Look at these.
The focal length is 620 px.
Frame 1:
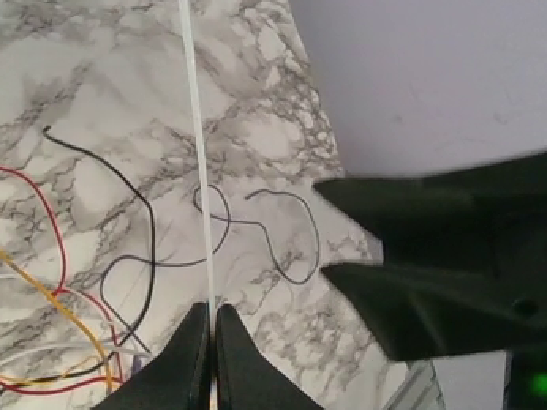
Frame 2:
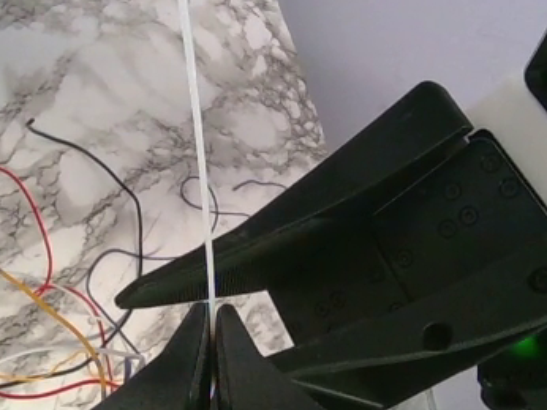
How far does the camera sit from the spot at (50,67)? 443 millimeters.
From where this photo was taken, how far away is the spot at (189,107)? 569 millimeters.
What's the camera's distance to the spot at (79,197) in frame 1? 435 millimeters.
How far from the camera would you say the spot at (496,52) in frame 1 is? 755 millimeters.
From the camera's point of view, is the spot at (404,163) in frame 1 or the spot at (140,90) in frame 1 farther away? The spot at (404,163) in frame 1.
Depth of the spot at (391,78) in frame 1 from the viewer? 823 millimeters.
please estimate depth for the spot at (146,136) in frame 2 512 millimeters.
